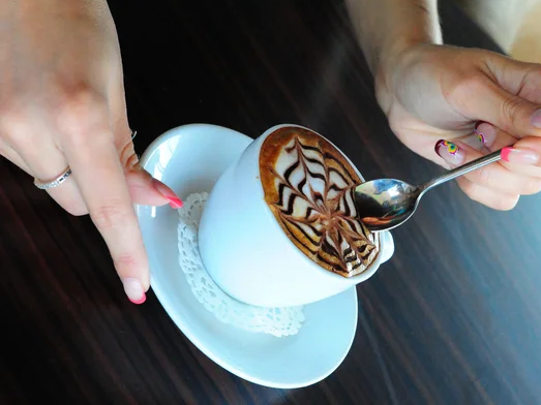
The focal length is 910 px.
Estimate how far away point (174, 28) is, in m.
0.557
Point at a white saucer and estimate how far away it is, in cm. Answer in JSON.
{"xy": [202, 326], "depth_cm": 47.0}
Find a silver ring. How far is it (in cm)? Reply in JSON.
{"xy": [54, 181], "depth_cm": 44.1}
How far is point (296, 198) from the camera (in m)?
0.475
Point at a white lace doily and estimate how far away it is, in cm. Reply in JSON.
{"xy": [215, 293], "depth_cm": 49.9}
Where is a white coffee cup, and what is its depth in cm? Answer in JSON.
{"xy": [263, 244], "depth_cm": 45.9}
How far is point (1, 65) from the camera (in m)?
0.427
